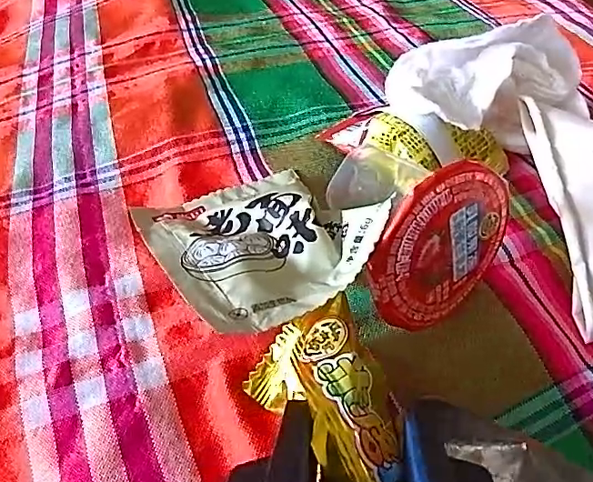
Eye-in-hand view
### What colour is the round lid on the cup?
Mostly red

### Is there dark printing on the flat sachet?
Yes, there is

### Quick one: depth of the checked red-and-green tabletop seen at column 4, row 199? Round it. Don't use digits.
Nineteen centimetres

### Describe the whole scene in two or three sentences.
Several small snack packages, including a cream sachet, shiny yellow wrappers and a cup with a round lid, lie together on a brightly checked cloth. A crumpled white tissue or cloth sits at the upper right. Dark gripper jaws reach in from the bottom edge near one of the wrappers.

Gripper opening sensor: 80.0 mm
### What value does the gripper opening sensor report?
The gripper opening sensor reports 80.0 mm.

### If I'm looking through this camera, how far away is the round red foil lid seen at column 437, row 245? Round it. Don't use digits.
Fourteen centimetres

